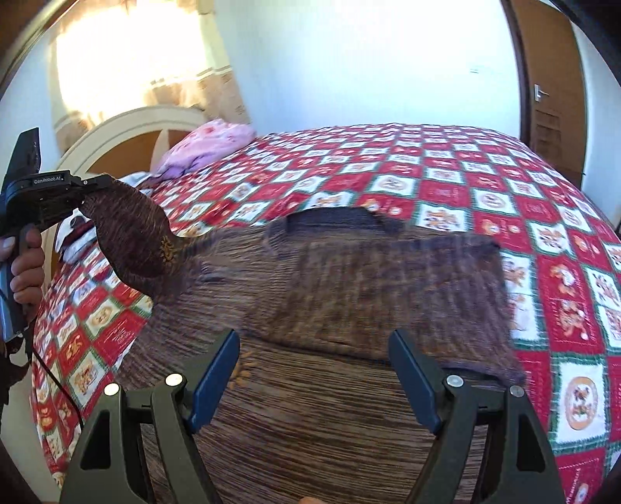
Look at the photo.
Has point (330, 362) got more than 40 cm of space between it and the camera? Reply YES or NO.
NO

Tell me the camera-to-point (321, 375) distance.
roughly 17.3 cm

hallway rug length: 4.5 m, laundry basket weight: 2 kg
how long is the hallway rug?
4.5 m, going by the note

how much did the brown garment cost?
the photo doesn't show a price, so i can't tell.

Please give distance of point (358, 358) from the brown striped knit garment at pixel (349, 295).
roughly 6.8 cm

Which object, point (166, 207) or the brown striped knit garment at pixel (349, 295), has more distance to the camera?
point (166, 207)

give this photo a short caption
handling a brown garment on a bed

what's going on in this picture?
a dark brown garment is spread on a bed with a patterned bedspread, while a hand-held gripper on the left holds up one of its sleeves and another pair of gripper jaws shows at the bottom.

